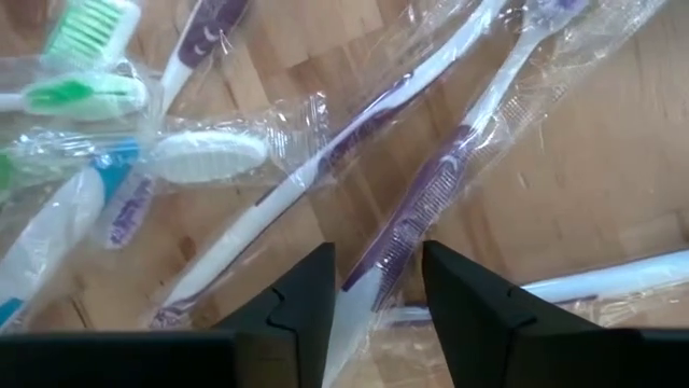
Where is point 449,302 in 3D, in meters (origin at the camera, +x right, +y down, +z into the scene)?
(0.023, 0.026, 0.083)

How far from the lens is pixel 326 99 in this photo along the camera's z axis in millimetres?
105

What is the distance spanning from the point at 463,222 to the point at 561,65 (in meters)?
0.052

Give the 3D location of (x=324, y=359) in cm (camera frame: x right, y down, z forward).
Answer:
(-0.7, 4.1, 8.6)

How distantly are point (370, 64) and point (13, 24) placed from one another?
0.387 feet

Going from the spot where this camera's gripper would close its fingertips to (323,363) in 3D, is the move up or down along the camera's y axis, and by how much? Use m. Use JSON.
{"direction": "down", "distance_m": 0.023}

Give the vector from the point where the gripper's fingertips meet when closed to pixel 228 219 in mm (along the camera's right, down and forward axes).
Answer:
(-49, -11, 1)

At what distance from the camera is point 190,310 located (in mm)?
111

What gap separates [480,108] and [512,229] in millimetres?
36

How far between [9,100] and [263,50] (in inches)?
3.11

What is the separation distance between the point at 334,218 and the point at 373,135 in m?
0.028

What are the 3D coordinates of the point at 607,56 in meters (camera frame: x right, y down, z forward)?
(0.072, -0.039, 0.097)

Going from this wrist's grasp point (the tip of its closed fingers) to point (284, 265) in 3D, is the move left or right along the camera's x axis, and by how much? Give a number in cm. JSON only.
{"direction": "left", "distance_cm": 3.1}

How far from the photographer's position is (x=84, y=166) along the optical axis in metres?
0.100

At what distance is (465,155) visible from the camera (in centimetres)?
10.1

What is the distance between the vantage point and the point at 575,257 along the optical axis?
0.100 metres

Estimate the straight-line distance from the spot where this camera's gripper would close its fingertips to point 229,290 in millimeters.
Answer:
51

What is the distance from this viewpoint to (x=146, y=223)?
11.0 centimetres

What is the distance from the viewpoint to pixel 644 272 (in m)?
0.094

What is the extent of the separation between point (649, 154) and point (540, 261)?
4.2 centimetres

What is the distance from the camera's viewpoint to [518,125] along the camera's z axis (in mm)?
100

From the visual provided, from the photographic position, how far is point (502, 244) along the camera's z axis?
10.2 centimetres
